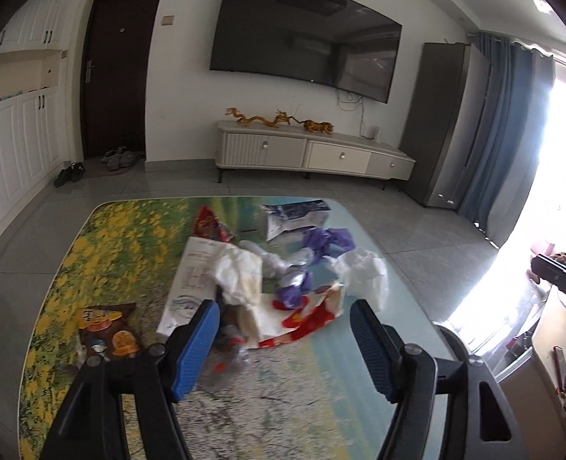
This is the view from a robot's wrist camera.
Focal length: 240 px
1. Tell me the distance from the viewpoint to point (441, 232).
63.3 inches
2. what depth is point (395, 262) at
46.4 inches
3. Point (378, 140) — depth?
81.1 inches
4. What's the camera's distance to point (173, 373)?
2.4 inches
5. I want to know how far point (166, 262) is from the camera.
12.4 inches
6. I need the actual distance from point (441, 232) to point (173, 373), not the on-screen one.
80.2 inches
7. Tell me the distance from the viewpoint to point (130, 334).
7.6 inches
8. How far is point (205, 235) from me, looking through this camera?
12.9 inches
